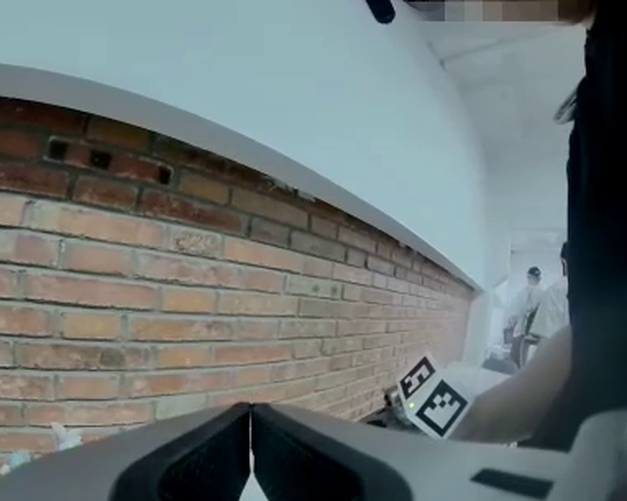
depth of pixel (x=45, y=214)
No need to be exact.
24cm.
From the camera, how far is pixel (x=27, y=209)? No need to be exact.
22cm.
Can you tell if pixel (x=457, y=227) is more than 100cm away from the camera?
Yes.
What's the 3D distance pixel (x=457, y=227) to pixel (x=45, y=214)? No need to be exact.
168cm.
